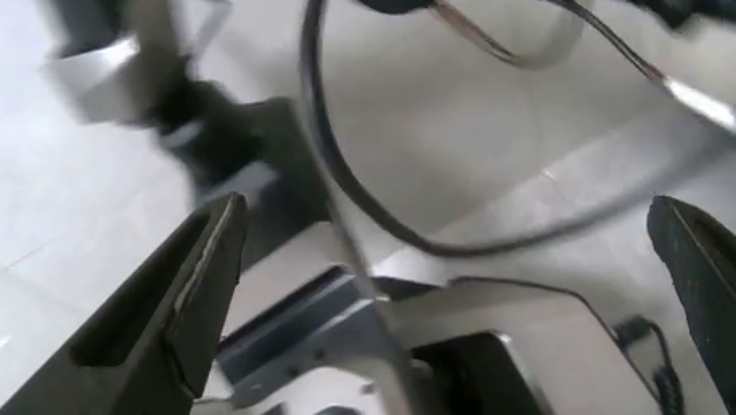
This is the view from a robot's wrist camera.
Operator: whats closer to the camera pixel <200, 126> or pixel <116, 66>
Robot: pixel <116, 66>
Operator: Please compare pixel <118, 47> and pixel <277, 166> and say which is nearer to the camera.
Robot: pixel <118, 47>
Operator: Depth to pixel <659, 394>, please. Answer in m. A rough figure will do. Digits only.
Robot: 0.53
Operator: Depth of pixel <492, 205> from the viewer? Answer in m. A rough figure will do. Digits only.
Robot: 0.96
Operator: How far from pixel <529, 197> is pixel <492, 205>? Answer in m. A rough figure will do. Digits only.
Robot: 0.07
Operator: How far from the camera would you say pixel <529, 197> is? Answer in m. A rough figure will do. Digits only.
Robot: 0.92
